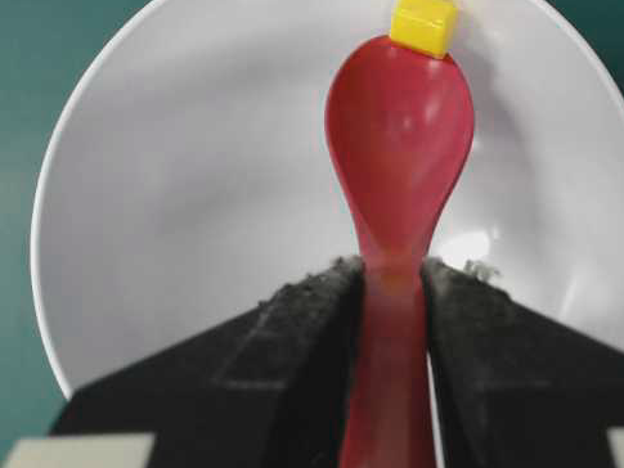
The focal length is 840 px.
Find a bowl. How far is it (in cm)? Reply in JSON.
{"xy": [194, 183], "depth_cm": 24.1}
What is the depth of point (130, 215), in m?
0.227
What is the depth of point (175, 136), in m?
0.232
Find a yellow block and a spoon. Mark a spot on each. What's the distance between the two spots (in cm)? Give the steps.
Yellow block: at (422, 22), depth ≈ 19.7 cm
Spoon: at (395, 143), depth ≈ 19.0 cm
Offset across the image ≈ 3.0 cm
Depth offset = 19.7 - 19.0 = 0.7 cm
Straight-line distance = sqrt(offset across the image^2 + depth offset^2) = sqrt(3.0^2 + 0.7^2) = 3.1 cm
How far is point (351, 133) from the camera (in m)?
0.191
